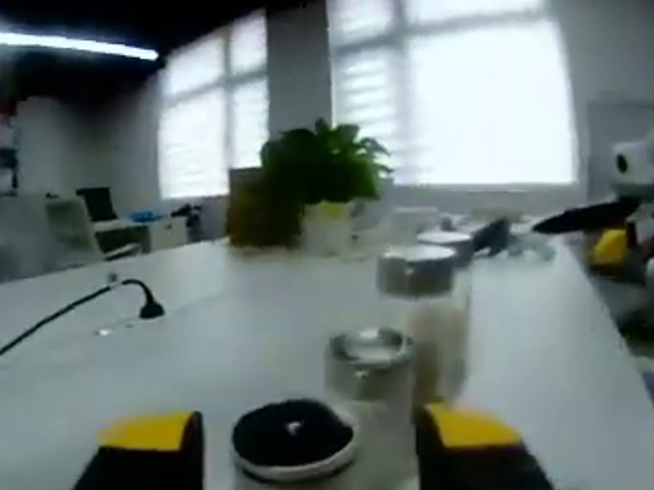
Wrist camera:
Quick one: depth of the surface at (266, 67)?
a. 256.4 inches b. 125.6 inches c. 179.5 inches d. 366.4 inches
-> b.
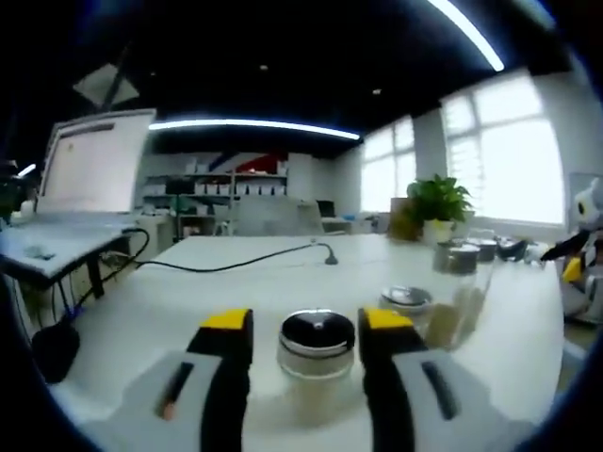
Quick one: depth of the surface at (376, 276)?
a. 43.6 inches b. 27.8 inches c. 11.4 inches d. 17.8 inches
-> d.
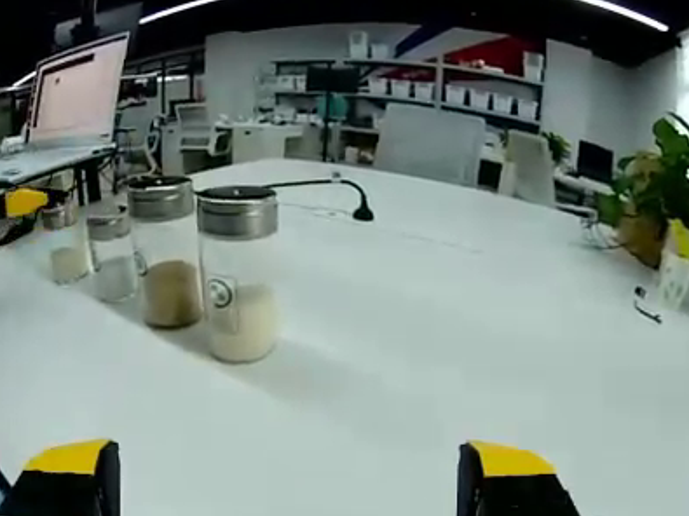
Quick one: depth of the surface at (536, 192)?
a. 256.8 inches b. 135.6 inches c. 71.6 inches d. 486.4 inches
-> c.
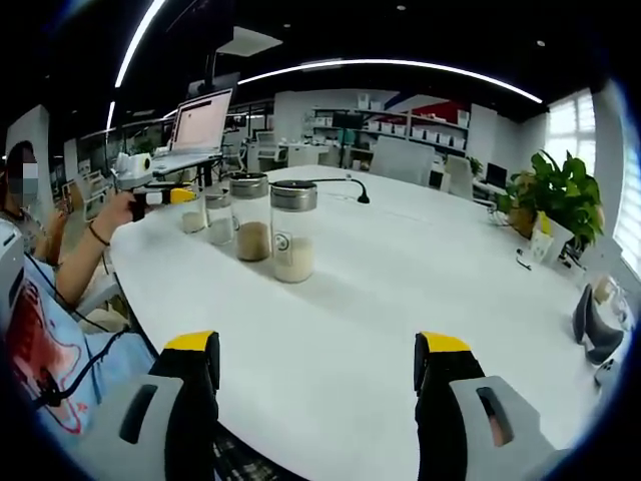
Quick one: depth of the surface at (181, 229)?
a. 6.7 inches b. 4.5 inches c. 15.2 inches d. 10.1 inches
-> c.
